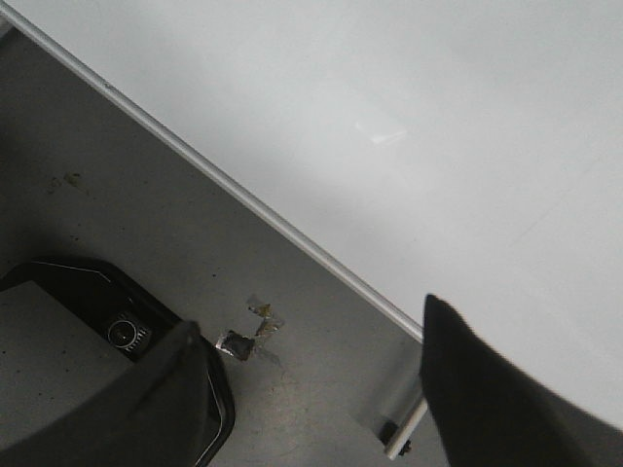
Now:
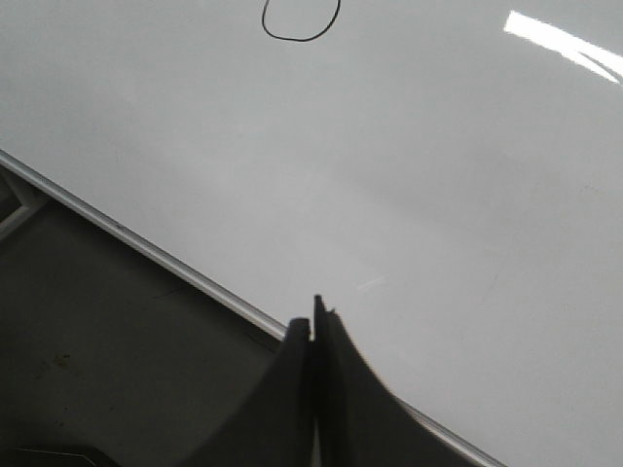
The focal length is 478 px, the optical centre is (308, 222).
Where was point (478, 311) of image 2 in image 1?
[503, 254]
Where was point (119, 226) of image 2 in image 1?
[107, 85]
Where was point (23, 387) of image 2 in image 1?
[36, 201]
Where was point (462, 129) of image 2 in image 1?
[545, 48]
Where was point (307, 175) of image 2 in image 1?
[330, 69]
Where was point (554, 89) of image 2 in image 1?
out of view
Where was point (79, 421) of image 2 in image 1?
[93, 238]
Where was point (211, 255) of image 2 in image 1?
[212, 138]
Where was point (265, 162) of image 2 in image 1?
[279, 43]
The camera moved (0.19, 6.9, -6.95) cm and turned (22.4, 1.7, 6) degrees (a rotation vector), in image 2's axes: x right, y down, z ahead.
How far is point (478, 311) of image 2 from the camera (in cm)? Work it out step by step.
Same point in image 1: (503, 254)
Lens distortion: small
Without the rotation = (503, 254) rotated by (-22.4, -1.7, -6) degrees = (518, 432)
Shift in y = 432 - 311 = 121 px
Pixels from centre = 432 - 222 = 210 px
Depth = (focal length * move down - pixels from centre * move ahead) / shift = (478 * 6.9 - 210 * (-6.95)) / 121 = (3298.2 - (-1459.5)) / 121 = 4757.7 / 121 = 39.3 cm
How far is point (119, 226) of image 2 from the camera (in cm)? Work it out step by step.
Same point in image 1: (107, 85)
Lens distortion: small
Without the rotation = (107, 85) rotated by (-22.4, -1.7, -6) degrees = (92, 297)
Shift in y = 297 - 226 = 71 px
Pixels from centre = 297 - 222 = 75 px
Depth = (focal length * move down - pixels from centre * move ahead) / shift = (478 * 6.9 - 75 * (-6.95)) / 71 = (3298.2 - (-521.25)) / 71 = 3819.45 / 71 = 53.8 cm
